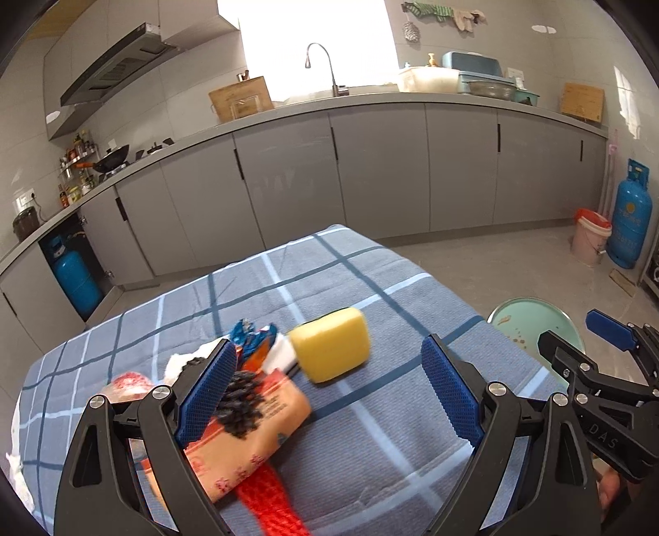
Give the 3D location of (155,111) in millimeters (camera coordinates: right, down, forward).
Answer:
(-1224, -1138, 1249)

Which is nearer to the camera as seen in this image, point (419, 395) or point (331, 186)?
point (419, 395)

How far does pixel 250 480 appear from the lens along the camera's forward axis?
134mm

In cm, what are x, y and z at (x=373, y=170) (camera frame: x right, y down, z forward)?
(21.0, -44.6, 105.6)

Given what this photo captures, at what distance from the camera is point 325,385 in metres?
0.23

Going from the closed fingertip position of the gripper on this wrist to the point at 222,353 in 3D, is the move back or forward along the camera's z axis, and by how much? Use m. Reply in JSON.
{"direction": "back", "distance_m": 0.034}

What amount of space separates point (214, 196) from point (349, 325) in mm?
1124

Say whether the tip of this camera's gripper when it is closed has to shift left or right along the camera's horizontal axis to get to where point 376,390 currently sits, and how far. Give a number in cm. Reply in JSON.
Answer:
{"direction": "right", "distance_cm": 4.7}

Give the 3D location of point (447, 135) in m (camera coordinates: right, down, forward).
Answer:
(0.547, -0.614, 0.941)

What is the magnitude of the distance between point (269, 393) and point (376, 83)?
1.69 meters

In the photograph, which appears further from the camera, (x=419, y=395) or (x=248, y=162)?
(x=248, y=162)

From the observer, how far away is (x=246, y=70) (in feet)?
3.71

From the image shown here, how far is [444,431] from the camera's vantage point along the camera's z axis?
0.540 ft

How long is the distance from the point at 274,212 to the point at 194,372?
1.15m

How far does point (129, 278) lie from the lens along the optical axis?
137.8 cm

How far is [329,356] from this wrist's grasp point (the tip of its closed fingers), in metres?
0.10

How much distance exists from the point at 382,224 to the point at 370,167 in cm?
29.5

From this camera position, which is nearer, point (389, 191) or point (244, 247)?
point (389, 191)

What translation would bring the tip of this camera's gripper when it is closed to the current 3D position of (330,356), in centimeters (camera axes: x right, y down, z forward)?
(0.4, 4.2, 8.7)

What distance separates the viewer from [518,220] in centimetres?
117.0

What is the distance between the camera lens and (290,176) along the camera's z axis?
1.07m

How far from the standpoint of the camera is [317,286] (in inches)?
14.09

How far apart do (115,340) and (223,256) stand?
3.363 ft

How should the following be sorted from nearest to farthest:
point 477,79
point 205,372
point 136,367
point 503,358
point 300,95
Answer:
1. point 205,372
2. point 503,358
3. point 136,367
4. point 477,79
5. point 300,95

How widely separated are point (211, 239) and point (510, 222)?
168.7 cm

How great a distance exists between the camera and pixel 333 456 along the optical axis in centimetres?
16.9

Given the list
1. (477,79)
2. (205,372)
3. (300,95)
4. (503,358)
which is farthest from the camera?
(300,95)
